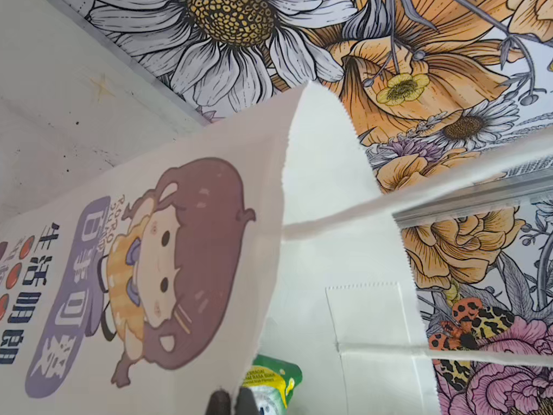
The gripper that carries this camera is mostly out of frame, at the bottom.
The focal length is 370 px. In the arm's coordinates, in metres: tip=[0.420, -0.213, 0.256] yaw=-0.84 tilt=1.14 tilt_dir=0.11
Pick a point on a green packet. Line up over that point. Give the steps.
Green packet: pixel (265, 387)
Going straight down, the gripper lands at: (136, 402)
Error right in the image ≈ 0.111 m
Error up in the image ≈ -0.004 m
Image right, in the arm's axes = (cos(yaw), sin(yaw)) = (cos(-0.84), sin(-0.84)) = (0.667, -0.745)
Image up, in the arm's axes = (-sin(yaw), cos(yaw)) = (0.745, 0.667)
Move = error right * image right + error up * image up = 0.111 * (0.667, -0.745) + (-0.004) * (0.745, 0.667) = (0.071, -0.085) m
New position = tip + move = (0.420, -0.213) + (0.071, -0.085) = (0.491, -0.298) m
Length of the move = sqrt(0.071^2 + (-0.085)^2) = 0.111 m
Lined up already (within 0.02 m)? 0.111 >= 0.02, so no
